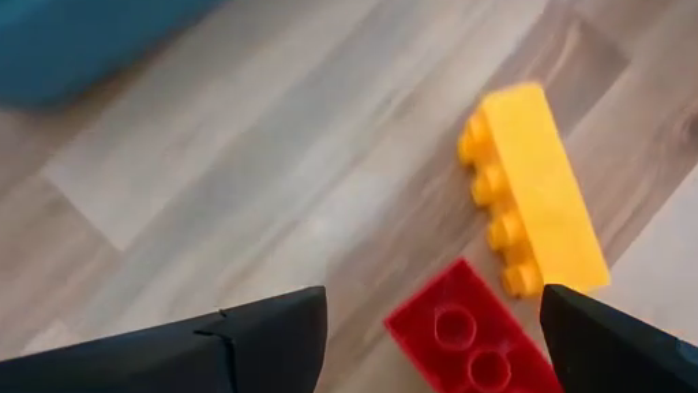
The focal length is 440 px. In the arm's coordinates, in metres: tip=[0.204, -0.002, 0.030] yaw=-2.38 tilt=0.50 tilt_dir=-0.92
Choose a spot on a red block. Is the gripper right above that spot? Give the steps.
Red block: pixel (468, 347)
Where the gripper would land: (421, 303)
Offset right in the image ≈ 0.014 m
Offset up in the image ≈ -0.014 m
Image right, in the arm's axes = (cos(yaw), sin(yaw)) = (cos(-2.38), sin(-2.38)) = (-0.724, -0.690)
Image up, in the arm's axes = (-sin(yaw), cos(yaw)) = (0.690, -0.724)
Move = offset right × image right + offset up × image up = 0.014 × (-0.724, -0.690) + (-0.014) × (0.690, -0.724) = (-0.020, 0.000) m
New position = tip + move = (0.204, -0.002) + (-0.020, 0.000) = (0.184, -0.002) m
Distance to move = √((-0.020)² + 0.000²) = 0.02000 m
Lined up (within 0.02 m)? 0.02000 ≥ 0.02, so no
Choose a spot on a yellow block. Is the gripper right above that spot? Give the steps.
Yellow block: pixel (541, 231)
Where the gripper would land: (421, 303)
Offset right in the image ≈ 0.036 m
Offset up in the image ≈ 0.022 m
Image right, in the arm's axes = (cos(yaw), sin(yaw)) = (cos(-2.38), sin(-2.38)) = (-0.724, -0.690)
Image up, in the arm's axes = (-sin(yaw), cos(yaw)) = (0.690, -0.724)
Move = offset right × image right + offset up × image up = 0.036 × (-0.724, -0.690) + 0.022 × (0.690, -0.724) = (-0.011, -0.041) m
New position = tip + move = (0.204, -0.002) + (-0.011, -0.041) = (0.193, -0.043) m
Distance to move = √((-0.011)² + (-0.041)²) = 0.042 m
Lined up (within 0.02 m)? 0.042 ≥ 0.02, so no
